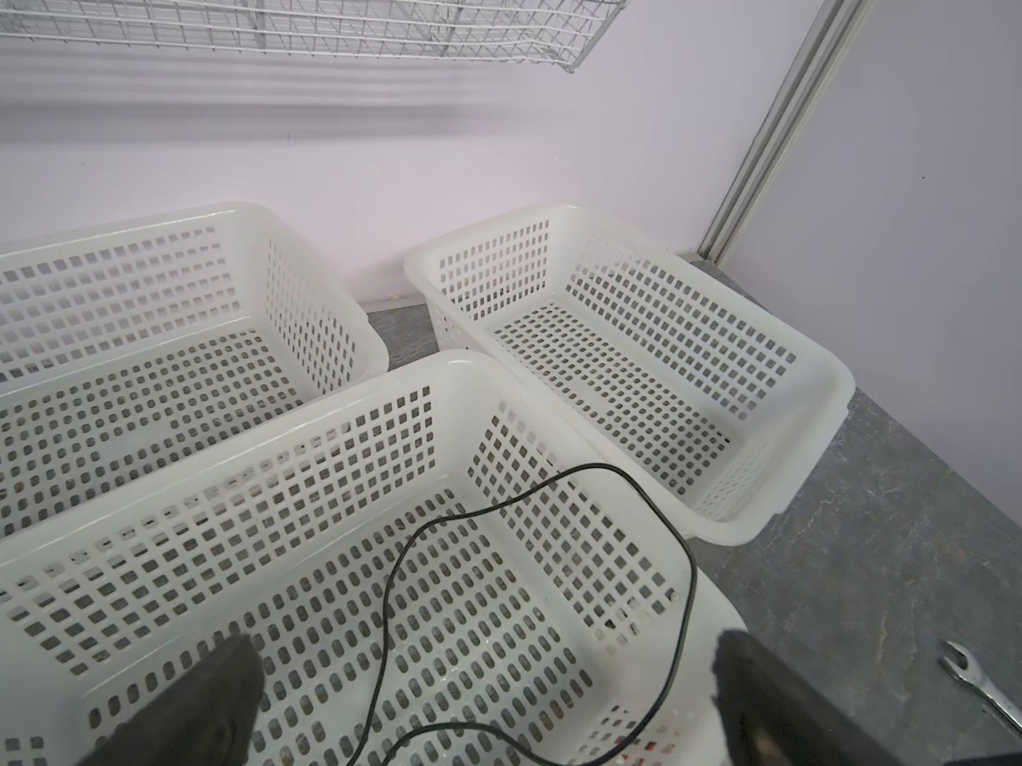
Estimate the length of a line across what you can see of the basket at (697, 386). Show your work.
Real size: about 35.4 cm
Edges: (448, 234), (807, 475)
Size in the image = sqrt((807 - 448)^2 + (475 - 234)^2) = 432 px
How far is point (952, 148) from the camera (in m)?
0.494
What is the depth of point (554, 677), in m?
0.308
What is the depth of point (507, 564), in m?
0.350
